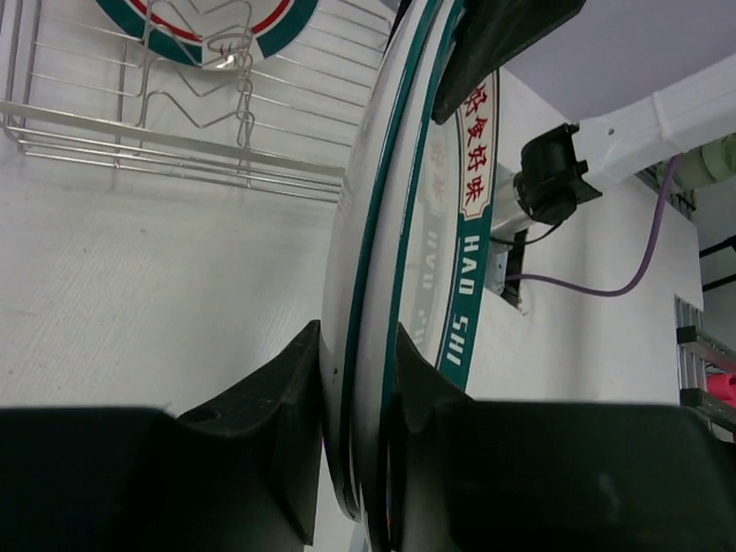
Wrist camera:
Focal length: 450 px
How far away from the viewer does the plate near (x=385, y=230) sit?
[A] 15.1 centimetres
[B] 9.9 centimetres
[C] 35.1 centimetres
[D] 23.0 centimetres
[B] 9.9 centimetres
Hey, which is nearer the camera, pixel (x=566, y=173) or pixel (x=569, y=342)?
[A] pixel (x=569, y=342)
[B] pixel (x=566, y=173)
[B] pixel (x=566, y=173)
Estimate the real-world distance between the plate near (x=385, y=230) and pixel (x=577, y=337).
[A] 39.0 centimetres
[B] 98.4 centimetres
[C] 62.0 centimetres
[D] 24.6 centimetres
[C] 62.0 centimetres
Need depth of pixel (x=82, y=101) from the camera.
[A] 21.2 centimetres
[B] 37.9 centimetres
[B] 37.9 centimetres
Which of pixel (x=308, y=403) and pixel (x=263, y=100) is the camera farther from?
[A] pixel (x=263, y=100)
[B] pixel (x=308, y=403)
[A] pixel (x=263, y=100)
Answer this for the image: pixel (x=288, y=321) closer to the camera than pixel (x=577, y=337)?
[A] Yes
[B] No
[A] Yes
Tell me the distance between pixel (x=82, y=101) and pixel (x=569, y=342).
[A] 28.4 centimetres
[B] 42.1 centimetres
[C] 62.5 centimetres
[C] 62.5 centimetres
